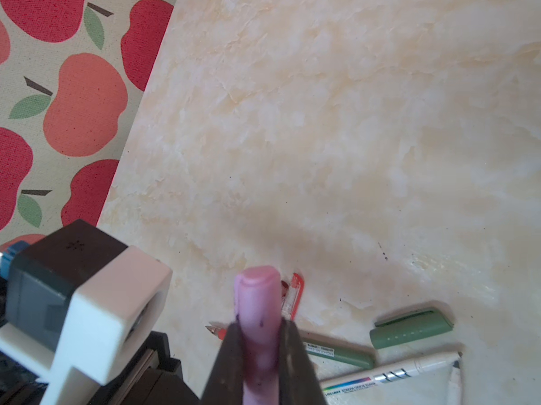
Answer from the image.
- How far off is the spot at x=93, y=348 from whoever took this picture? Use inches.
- 4.0 inches
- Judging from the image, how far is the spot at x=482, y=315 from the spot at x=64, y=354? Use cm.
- 24.3 centimeters
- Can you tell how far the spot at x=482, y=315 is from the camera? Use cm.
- 22.1 centimeters
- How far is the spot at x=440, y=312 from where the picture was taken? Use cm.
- 22.9 centimeters
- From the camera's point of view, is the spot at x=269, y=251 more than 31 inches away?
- no
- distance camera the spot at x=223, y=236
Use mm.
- 376 millimeters
